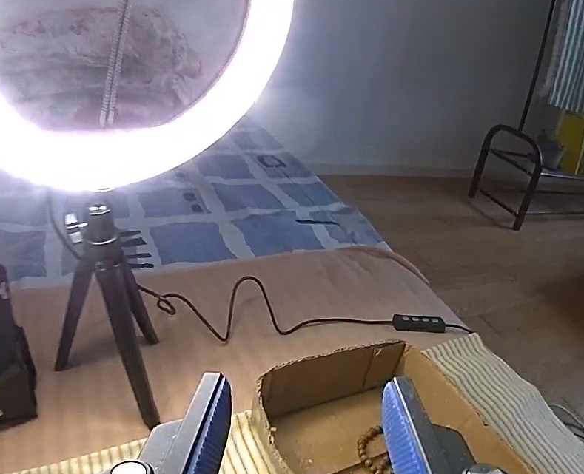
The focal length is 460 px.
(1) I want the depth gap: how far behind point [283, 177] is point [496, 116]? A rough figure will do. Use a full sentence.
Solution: The depth of point [496, 116] exceeds that of point [283, 177] by 112 centimetres.
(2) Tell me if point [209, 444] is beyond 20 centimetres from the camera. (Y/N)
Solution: N
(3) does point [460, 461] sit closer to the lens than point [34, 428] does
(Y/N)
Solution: Y
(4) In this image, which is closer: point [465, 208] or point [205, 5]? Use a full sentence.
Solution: Of point [465, 208] and point [205, 5], the one in front from the camera's view is point [205, 5].
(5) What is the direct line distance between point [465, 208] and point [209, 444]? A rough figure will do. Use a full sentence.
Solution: As the crow flies, point [465, 208] to point [209, 444] is 195 centimetres.
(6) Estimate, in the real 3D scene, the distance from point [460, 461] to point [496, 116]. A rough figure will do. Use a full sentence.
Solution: The 3D distance between point [460, 461] and point [496, 116] comes to 236 centimetres.
